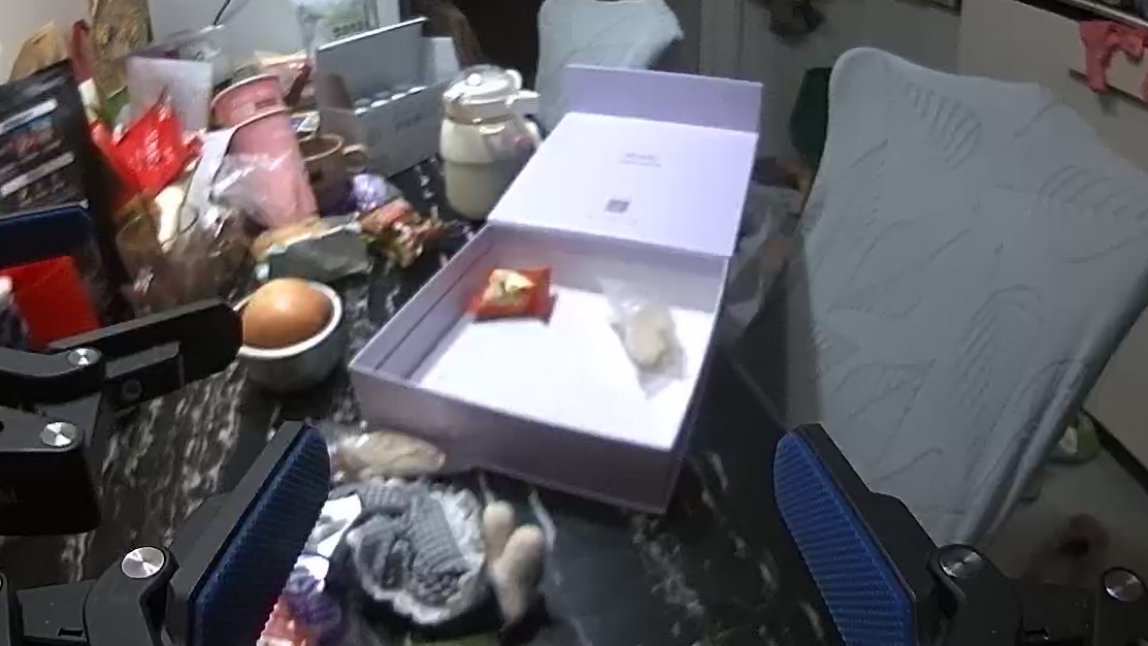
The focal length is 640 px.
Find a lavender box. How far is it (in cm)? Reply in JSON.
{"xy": [630, 195], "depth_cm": 58.9}
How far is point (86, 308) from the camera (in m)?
0.445
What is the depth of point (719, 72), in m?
2.137
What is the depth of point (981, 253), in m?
0.498
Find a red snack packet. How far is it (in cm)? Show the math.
Position in the image: (516, 293)
Edge pixels: (476, 293), (551, 293)
Size in pixels = 551 - 476 = 75 px
Physical size: about 6.4 cm
Distance = focal length * physical size / size in pixels = 640 * 6.4 / 75 = 54.6 cm
